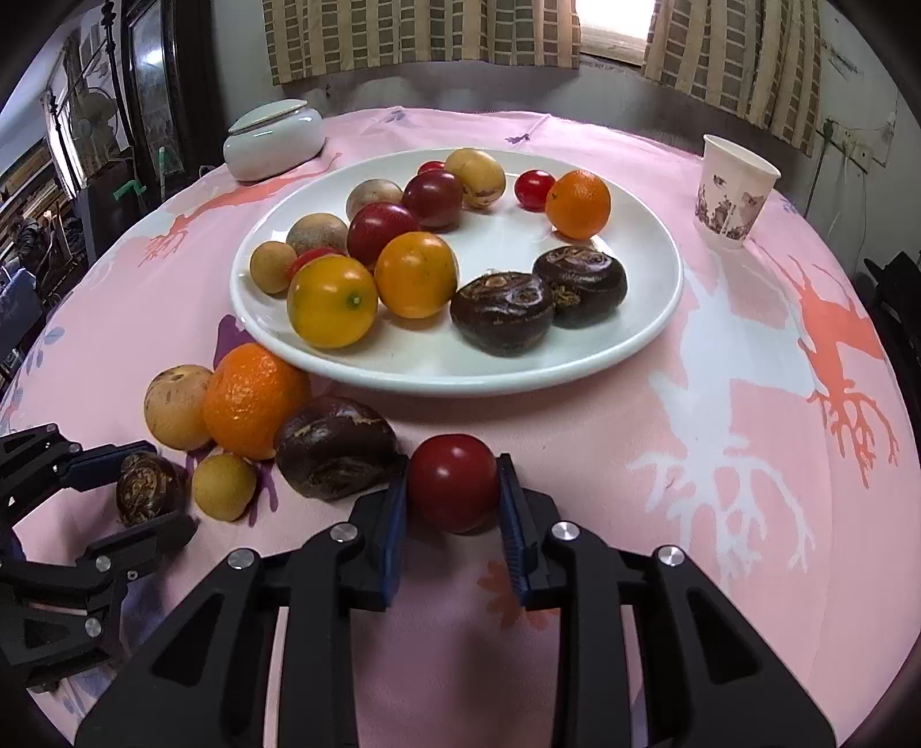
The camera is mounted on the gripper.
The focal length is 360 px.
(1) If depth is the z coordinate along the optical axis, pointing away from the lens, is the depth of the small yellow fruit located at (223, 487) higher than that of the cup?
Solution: no
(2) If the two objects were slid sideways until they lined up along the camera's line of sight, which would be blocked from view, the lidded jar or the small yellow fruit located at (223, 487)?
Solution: the lidded jar
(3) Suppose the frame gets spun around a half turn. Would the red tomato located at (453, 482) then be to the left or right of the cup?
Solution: right
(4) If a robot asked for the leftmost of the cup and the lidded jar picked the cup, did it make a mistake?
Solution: yes
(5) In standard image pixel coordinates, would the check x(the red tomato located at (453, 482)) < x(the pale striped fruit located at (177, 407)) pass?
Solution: no
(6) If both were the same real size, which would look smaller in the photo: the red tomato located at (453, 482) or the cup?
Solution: the cup
